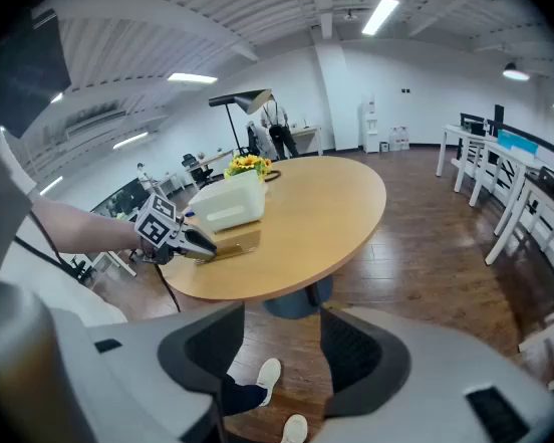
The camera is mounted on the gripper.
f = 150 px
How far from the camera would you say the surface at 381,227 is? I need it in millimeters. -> Around 1155 millimeters.
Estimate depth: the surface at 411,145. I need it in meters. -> Around 2.663 meters.
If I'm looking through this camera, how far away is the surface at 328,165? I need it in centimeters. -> Around 63.9 centimeters.
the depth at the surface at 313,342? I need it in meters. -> Around 0.645 meters.
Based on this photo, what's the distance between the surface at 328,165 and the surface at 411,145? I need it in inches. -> Around 154.7 inches.
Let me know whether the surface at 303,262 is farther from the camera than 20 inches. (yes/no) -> No.
